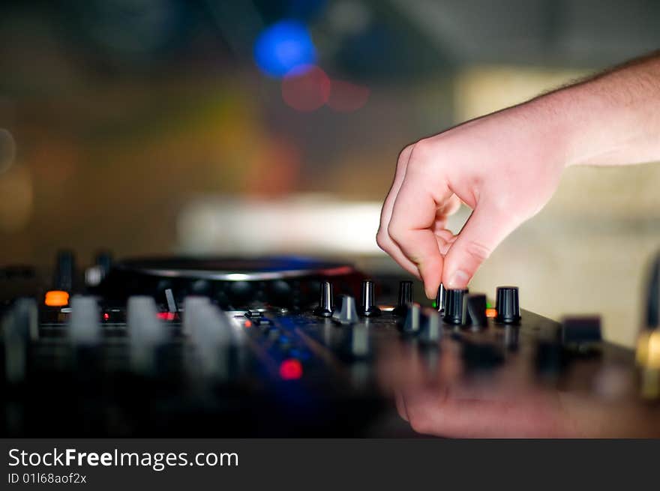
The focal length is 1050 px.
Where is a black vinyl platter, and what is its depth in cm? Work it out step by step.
Pixel: (229, 281)
Opposite edges: (103, 281), (360, 279)
Size in pixels = √((360 − 103)² + (281 − 279)²) = 257 px
Physical size ≈ 20.5 cm
Distance from the camera = focal length × physical size ÷ size in pixels = 1050 × 20.5 ÷ 257 = 83.8 cm
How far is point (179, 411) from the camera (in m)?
0.548
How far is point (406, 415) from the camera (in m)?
0.558
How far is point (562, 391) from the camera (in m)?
0.584
